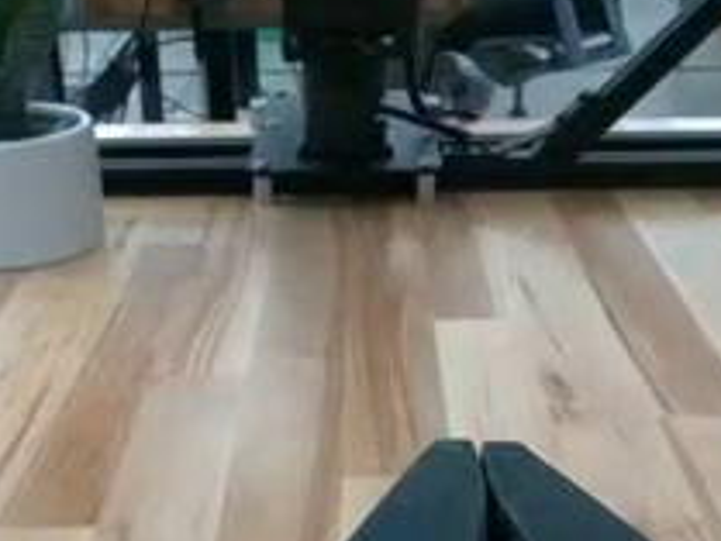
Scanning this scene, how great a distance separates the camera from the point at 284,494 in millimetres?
412

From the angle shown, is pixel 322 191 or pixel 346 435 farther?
pixel 322 191

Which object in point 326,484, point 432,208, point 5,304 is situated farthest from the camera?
point 432,208

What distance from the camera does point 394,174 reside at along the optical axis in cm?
70.2

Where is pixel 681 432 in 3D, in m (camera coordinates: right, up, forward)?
(0.130, -0.065, 0.447)

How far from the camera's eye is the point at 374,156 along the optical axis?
71.7 centimetres

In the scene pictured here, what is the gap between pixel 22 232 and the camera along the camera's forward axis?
2.018 feet

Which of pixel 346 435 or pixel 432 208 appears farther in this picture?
pixel 432 208

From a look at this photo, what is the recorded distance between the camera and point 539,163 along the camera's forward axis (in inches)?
28.28

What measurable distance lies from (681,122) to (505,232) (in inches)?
8.06

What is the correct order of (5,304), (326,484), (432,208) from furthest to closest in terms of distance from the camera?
(432,208), (5,304), (326,484)

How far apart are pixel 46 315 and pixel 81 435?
0.12 metres

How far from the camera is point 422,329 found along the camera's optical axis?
1.765ft

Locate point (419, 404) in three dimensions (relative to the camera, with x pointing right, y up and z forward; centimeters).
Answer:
(2.5, -5.7, 47.0)

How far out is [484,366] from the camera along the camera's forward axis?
49.9cm

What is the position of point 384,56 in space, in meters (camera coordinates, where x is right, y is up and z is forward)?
(0.015, 0.134, 0.704)

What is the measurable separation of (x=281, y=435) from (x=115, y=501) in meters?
0.07

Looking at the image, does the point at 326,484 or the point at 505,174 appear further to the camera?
the point at 505,174

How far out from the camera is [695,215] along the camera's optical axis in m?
0.67

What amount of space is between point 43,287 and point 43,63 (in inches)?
5.22

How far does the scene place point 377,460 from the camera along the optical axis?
0.43m

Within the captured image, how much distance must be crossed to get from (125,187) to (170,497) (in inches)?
14.04

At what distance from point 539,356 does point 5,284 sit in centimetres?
28.5
